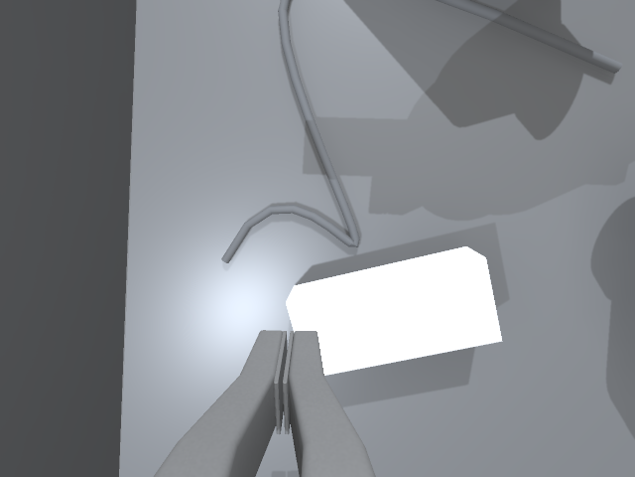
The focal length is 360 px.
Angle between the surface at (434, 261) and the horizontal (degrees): 90
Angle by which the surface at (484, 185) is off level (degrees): 0
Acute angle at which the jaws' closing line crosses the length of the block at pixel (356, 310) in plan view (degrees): 15
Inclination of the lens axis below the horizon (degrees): 79
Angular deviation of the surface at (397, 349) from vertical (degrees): 90
